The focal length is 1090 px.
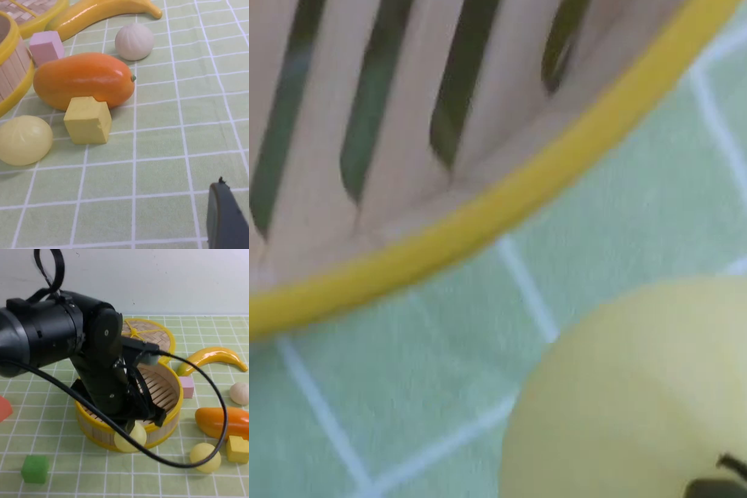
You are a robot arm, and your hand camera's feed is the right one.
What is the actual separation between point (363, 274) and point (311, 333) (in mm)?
69

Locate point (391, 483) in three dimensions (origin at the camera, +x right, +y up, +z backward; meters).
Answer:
(-0.022, -0.048, -0.224)

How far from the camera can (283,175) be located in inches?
7.41

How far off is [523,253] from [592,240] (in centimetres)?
1.4

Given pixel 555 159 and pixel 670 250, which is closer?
pixel 555 159

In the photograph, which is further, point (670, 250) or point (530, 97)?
point (670, 250)

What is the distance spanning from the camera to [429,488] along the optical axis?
226mm

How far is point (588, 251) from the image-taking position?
0.226 metres

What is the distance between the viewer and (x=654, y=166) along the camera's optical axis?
0.227 m

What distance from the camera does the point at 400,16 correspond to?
0.630 ft

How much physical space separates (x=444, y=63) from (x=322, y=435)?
0.264 ft

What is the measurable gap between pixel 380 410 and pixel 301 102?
70 millimetres

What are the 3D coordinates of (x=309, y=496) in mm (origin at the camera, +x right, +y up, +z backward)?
(-38, -51, -220)

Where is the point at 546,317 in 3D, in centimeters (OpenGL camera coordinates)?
(1.0, -1.4, -22.7)

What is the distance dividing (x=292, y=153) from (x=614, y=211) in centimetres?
7.3

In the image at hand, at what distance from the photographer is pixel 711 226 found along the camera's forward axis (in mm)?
232

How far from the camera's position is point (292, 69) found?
0.616ft

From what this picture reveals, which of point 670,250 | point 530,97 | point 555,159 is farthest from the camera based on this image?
point 670,250

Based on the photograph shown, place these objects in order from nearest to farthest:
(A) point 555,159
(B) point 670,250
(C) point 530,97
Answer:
(A) point 555,159
(C) point 530,97
(B) point 670,250

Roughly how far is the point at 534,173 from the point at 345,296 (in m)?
0.031

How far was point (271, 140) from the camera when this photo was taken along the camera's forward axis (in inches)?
7.41

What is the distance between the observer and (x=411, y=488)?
225 mm

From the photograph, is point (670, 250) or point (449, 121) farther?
point (670, 250)
